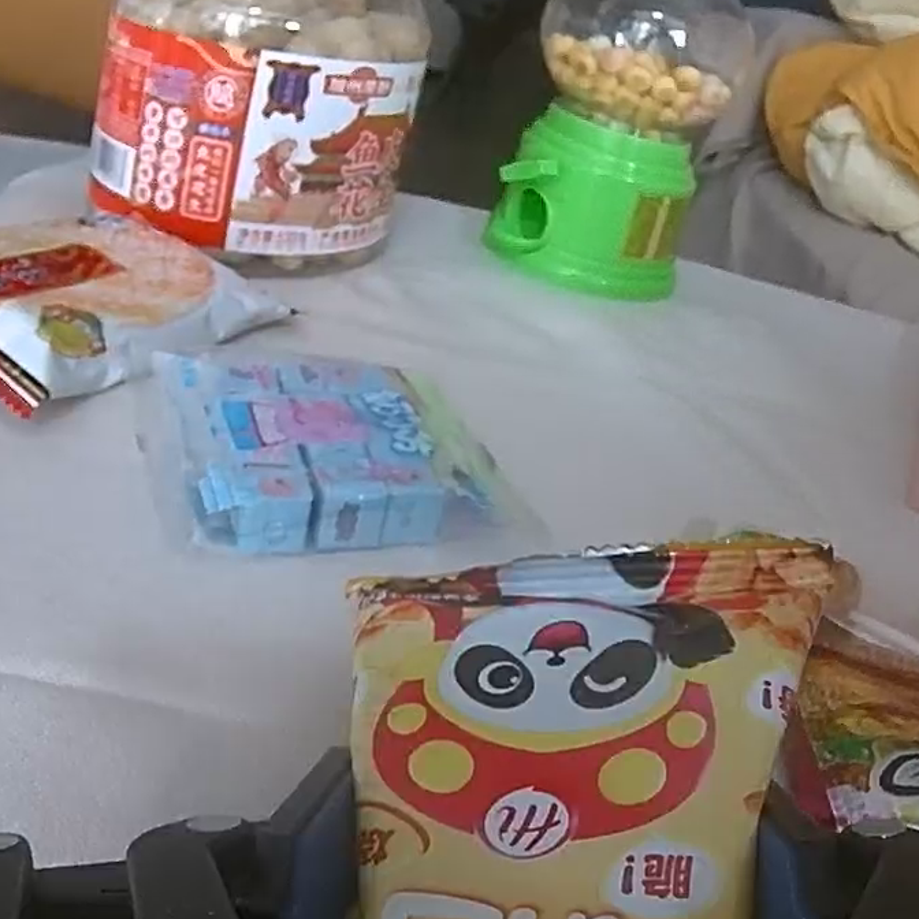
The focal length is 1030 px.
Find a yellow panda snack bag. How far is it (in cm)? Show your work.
Position in the image: (564, 767)
Opposite edges: (352, 774), (756, 832)
Span in pixels = √((756 − 352)² + (832 − 774)²) = 408 px
Physical span ≈ 4.6 cm
Distance = focal length × physical span ÷ span in pixels = 1030 × 4.6 ÷ 408 = 11.6 cm
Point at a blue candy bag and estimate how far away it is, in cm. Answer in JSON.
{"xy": [317, 453], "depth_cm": 21.9}
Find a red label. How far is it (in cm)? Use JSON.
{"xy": [263, 84], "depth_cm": 28.8}
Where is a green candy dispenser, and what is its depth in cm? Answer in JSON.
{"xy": [618, 125], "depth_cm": 37.7}
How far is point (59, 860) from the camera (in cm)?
13.4
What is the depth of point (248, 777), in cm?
15.9
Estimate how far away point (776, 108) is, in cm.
118.0
